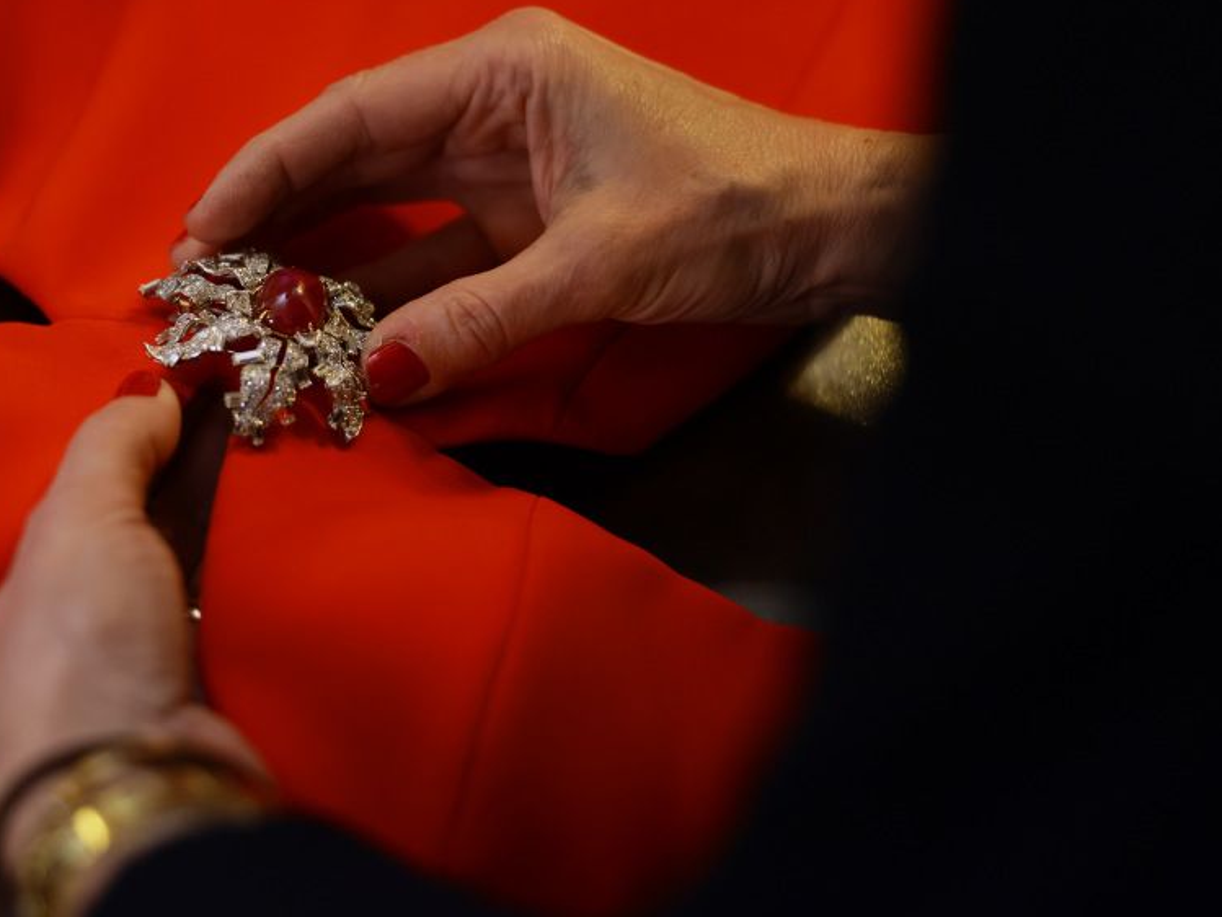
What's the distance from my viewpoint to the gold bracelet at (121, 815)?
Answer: 34.6 centimetres
